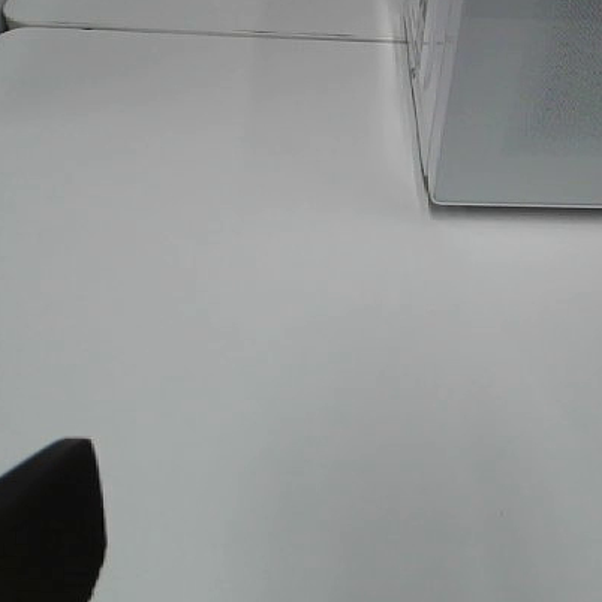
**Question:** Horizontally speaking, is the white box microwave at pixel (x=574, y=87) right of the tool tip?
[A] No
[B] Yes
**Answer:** B

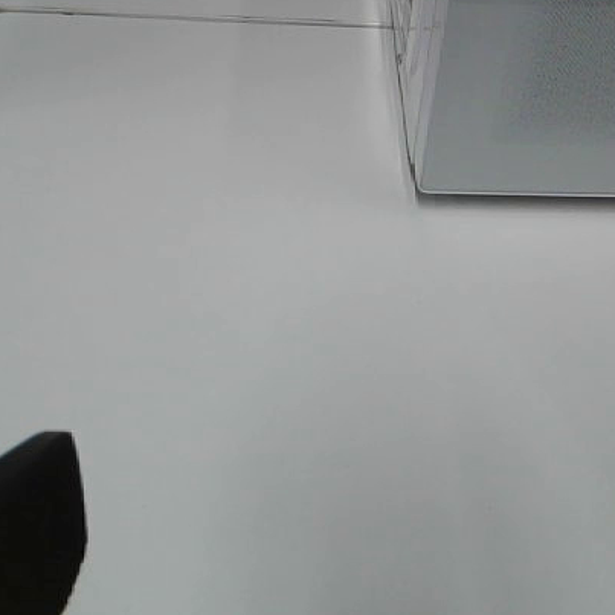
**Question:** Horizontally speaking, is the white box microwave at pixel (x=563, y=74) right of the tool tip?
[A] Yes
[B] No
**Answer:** A

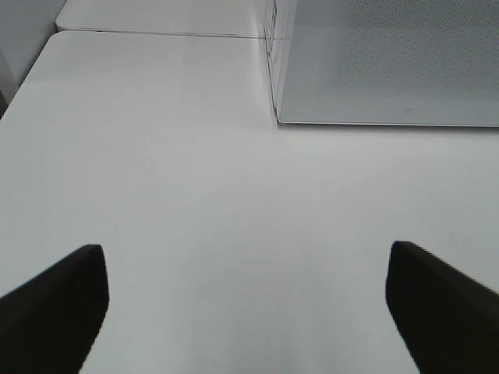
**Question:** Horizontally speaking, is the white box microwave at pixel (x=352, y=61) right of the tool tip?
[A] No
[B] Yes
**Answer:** B

